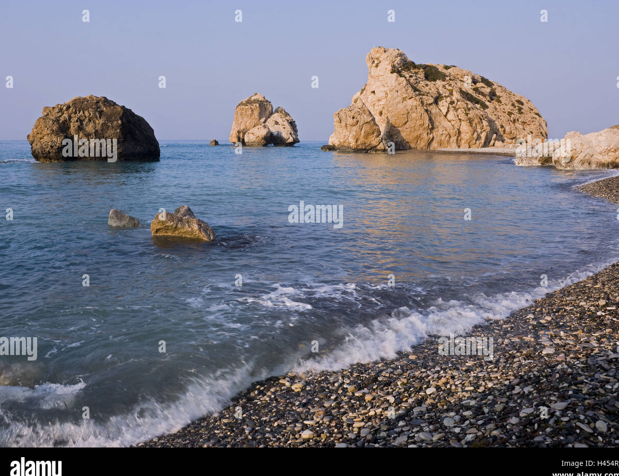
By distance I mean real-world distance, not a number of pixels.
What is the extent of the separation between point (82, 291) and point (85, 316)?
214 cm

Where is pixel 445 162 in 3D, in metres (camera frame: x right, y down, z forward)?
(22.23, -12.30, 69.69)

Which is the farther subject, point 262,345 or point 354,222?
point 354,222

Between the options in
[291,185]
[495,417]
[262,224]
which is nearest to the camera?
[495,417]

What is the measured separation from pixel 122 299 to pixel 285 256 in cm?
676

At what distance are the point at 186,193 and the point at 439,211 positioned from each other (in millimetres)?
20553

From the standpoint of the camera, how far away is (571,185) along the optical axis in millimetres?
40737

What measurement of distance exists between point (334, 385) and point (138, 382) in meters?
3.82

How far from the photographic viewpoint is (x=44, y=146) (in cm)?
6166

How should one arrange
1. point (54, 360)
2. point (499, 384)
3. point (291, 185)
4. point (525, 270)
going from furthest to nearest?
point (291, 185) → point (525, 270) → point (54, 360) → point (499, 384)

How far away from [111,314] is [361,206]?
22149mm

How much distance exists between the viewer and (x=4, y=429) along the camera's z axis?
23.3 ft

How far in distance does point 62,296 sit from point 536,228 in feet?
73.3

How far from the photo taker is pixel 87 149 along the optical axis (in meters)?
68.6

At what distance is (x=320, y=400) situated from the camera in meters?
7.66

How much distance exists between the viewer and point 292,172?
59202 mm

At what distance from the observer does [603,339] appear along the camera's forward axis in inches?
365

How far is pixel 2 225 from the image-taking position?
21.9 meters

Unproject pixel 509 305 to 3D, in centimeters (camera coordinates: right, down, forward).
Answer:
(582, 196, 1236)

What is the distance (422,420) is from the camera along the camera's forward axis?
6.60 meters

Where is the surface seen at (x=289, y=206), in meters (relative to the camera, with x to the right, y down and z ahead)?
(-1.37, -2.19, 29.93)

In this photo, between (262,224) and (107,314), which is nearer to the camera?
(107,314)
